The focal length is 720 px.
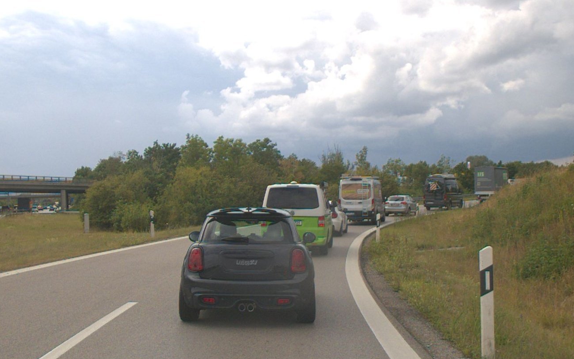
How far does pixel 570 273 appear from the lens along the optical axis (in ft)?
45.8

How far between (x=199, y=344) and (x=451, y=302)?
4589 millimetres

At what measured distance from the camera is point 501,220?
899 inches

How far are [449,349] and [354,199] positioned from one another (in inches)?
1242

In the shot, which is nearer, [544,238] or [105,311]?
[105,311]

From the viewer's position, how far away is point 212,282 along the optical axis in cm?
859

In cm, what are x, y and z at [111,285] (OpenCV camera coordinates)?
(-314, 181, 1266)

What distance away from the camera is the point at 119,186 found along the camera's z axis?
5525cm

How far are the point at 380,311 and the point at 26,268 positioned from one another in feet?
29.1

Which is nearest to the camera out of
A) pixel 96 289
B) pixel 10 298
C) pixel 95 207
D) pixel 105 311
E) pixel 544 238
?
pixel 105 311

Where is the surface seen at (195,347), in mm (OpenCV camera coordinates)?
(-986, 1730, 7658)

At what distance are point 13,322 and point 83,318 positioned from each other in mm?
869

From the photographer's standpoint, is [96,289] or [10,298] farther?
[96,289]

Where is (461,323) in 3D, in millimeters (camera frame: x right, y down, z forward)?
(2096, 1655, 8748)

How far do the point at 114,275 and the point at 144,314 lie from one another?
5035mm

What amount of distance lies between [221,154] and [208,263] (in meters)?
61.6

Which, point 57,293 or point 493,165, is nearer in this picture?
point 57,293

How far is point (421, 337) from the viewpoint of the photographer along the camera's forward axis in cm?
853

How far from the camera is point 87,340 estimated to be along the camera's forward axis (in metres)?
7.80

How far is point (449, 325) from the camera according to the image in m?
8.94

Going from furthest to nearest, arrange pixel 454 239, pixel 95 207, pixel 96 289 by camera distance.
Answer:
pixel 95 207 → pixel 454 239 → pixel 96 289

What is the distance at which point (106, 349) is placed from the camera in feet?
23.7

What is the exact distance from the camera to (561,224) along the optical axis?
18295 millimetres
